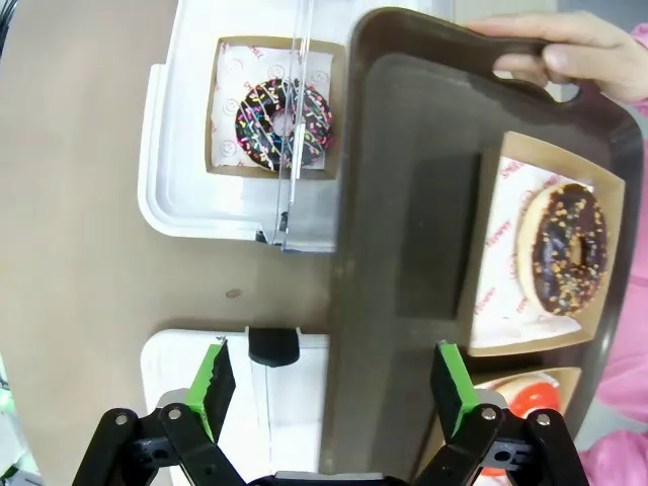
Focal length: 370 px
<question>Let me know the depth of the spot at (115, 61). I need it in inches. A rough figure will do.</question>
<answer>About 13 inches</answer>
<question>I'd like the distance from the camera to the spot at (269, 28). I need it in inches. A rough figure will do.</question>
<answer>About 14 inches</answer>
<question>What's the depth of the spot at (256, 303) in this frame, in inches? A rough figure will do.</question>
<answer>About 16 inches</answer>
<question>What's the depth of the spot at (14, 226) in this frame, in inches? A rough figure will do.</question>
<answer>About 13 inches</answer>
